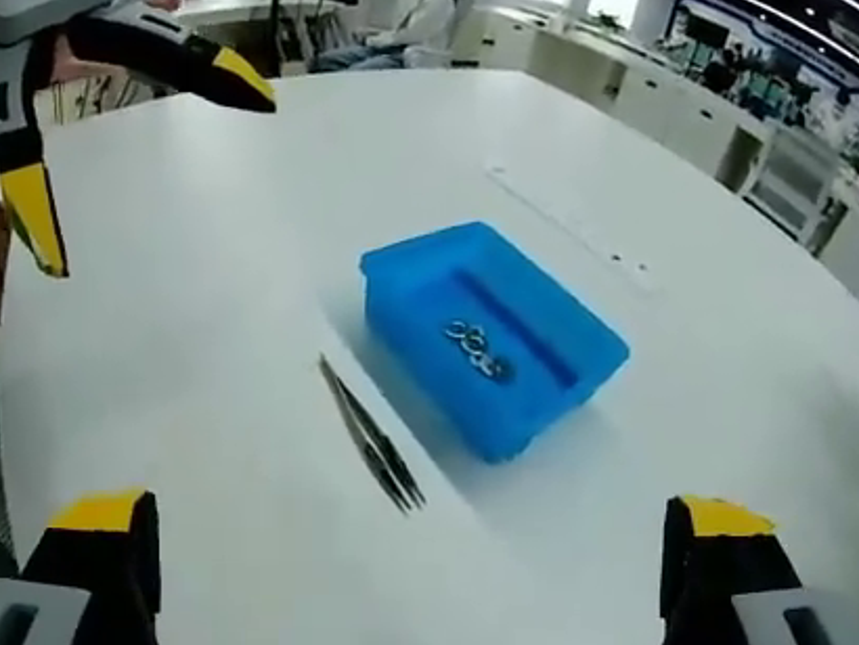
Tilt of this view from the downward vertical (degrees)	45
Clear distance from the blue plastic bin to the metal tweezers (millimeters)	37
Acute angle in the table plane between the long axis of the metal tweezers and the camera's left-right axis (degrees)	59
